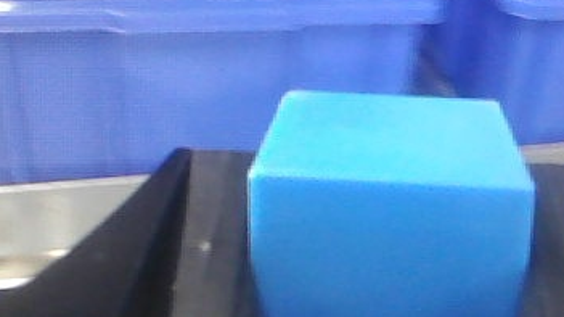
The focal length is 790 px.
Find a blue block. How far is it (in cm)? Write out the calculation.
Pixel: (391, 203)
Opposite edges: (251, 252), (526, 265)
Size in the image = √((526 − 251)² + (265 − 252)²) = 275 px
Actual size ≈ 3.4 cm
Depth = focal length × actual size / size in the image = 790 × 3.4 / 275 = 9.8 cm
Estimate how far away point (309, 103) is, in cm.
11.5
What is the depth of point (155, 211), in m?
0.096
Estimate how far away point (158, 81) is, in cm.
59.0
